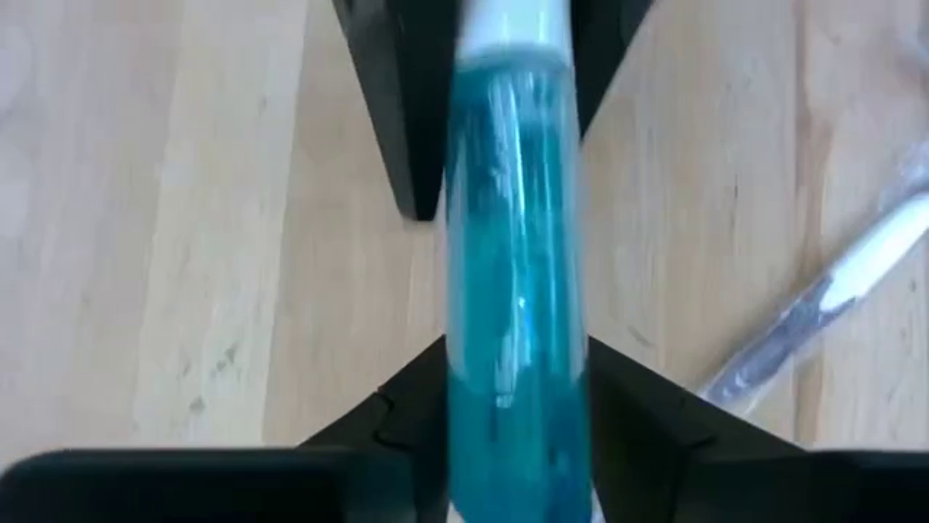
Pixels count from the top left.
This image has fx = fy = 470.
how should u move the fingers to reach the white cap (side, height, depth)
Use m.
0.005 left, 0.066 up, 0.017 back
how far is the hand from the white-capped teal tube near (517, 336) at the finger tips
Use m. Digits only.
0.046
